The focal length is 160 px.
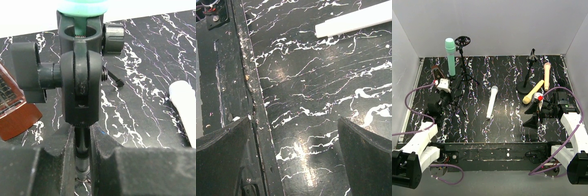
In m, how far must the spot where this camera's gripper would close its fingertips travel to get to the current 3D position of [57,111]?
0.218

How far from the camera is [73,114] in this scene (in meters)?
0.084

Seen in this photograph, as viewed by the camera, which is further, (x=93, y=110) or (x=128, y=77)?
(x=128, y=77)

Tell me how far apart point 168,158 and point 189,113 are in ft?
1.128

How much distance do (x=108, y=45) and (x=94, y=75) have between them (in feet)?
0.073

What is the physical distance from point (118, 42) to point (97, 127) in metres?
0.055

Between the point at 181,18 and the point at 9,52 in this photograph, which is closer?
the point at 9,52

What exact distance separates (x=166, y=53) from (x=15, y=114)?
434mm

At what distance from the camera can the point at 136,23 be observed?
563 millimetres

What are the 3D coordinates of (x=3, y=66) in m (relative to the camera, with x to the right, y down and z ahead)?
(-0.147, -0.049, 0.237)

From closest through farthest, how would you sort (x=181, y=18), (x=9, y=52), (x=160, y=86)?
(x=160, y=86) < (x=9, y=52) < (x=181, y=18)

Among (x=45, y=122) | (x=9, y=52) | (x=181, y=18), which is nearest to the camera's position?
(x=45, y=122)

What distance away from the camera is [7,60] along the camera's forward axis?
17.10 inches

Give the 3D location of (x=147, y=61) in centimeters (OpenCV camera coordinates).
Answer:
(13.8, -10.3, 45.9)

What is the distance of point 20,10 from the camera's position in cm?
44.8

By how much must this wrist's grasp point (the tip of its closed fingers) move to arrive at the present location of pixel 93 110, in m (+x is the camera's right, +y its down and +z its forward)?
(0.012, -0.013, -0.064)

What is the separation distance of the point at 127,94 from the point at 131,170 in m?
0.364

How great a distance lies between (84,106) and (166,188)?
57mm

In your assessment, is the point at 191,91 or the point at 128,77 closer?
the point at 191,91

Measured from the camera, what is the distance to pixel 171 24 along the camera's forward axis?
569 mm

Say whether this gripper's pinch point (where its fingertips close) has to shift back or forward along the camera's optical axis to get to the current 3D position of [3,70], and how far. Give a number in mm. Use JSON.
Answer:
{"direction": "forward", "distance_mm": 86}

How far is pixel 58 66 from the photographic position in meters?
0.080

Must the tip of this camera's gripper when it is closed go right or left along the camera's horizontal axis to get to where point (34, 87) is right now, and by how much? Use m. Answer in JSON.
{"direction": "left", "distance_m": 0.018}

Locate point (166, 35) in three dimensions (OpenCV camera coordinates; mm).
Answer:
(220, -201, 531)

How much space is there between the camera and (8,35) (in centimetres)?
49.2

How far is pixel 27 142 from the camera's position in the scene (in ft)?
1.013

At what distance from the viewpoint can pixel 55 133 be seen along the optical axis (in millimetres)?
95
